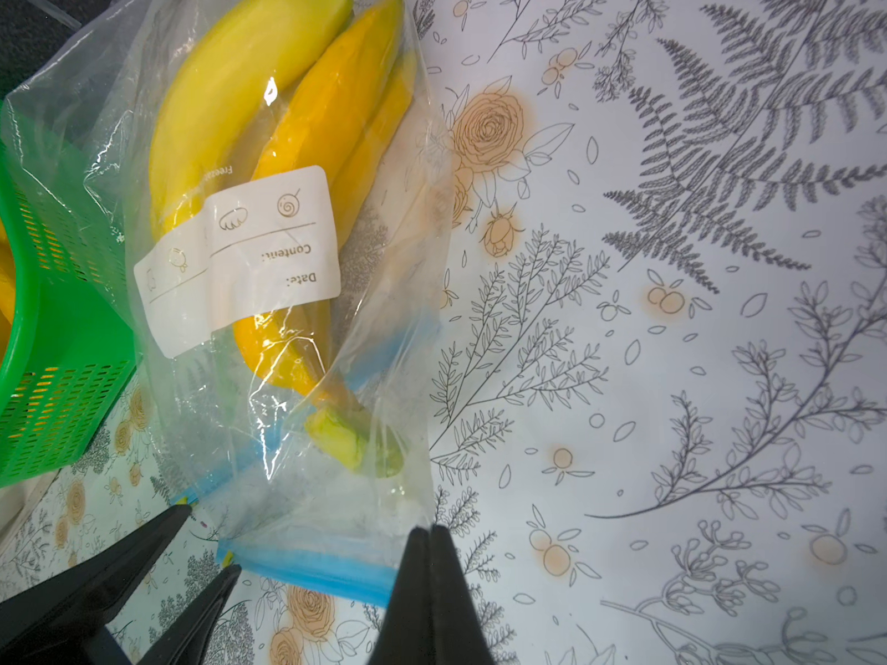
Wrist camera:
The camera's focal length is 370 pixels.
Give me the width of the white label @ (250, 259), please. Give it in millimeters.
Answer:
~53 millimeters
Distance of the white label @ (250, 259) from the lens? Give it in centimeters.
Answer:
~16.2 centimeters
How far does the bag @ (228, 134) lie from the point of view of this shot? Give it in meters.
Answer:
~0.176 meters
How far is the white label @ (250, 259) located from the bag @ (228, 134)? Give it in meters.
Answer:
~0.062 meters
